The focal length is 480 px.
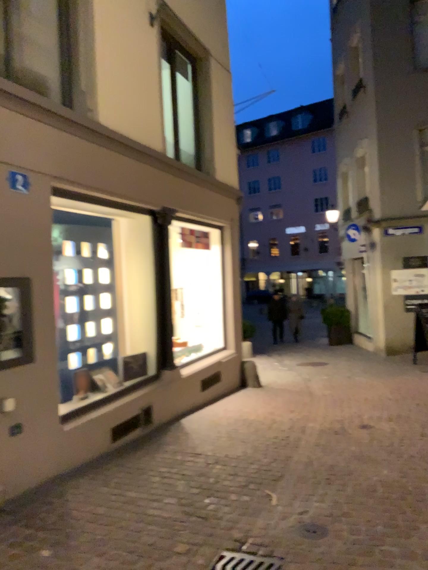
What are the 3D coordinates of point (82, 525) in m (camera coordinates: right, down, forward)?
(-0.83, 1.57, 3.02)

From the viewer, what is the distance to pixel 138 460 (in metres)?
4.20

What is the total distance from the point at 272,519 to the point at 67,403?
2393 millimetres

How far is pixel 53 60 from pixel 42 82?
29 centimetres

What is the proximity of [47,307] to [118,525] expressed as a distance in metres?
1.69

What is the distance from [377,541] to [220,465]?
5.18 feet

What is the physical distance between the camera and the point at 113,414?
4.63m

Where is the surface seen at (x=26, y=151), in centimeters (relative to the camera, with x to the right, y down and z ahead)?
(-141, -96, 359)

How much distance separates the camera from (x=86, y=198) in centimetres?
439

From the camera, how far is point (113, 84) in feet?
15.5

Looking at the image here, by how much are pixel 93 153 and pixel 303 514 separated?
344 cm

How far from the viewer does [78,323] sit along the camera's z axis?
4867mm

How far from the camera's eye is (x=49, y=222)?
12.5 feet

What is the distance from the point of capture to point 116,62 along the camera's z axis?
4.74 metres

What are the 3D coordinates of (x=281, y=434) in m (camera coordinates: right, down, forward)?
(0.71, 1.63, 5.00)

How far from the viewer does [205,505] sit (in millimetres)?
3289

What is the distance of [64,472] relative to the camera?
3.90 metres
